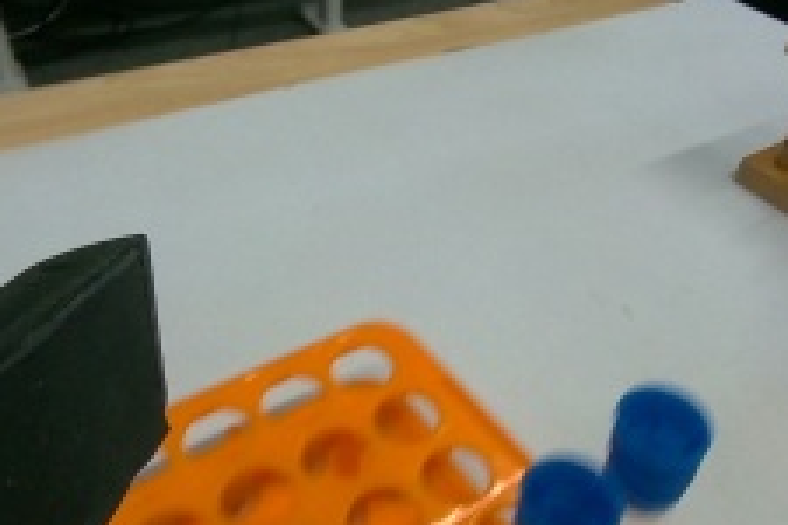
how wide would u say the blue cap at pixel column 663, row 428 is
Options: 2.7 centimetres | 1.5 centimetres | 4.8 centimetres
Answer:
1.5 centimetres
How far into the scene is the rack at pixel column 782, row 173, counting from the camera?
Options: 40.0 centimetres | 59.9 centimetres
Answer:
40.0 centimetres
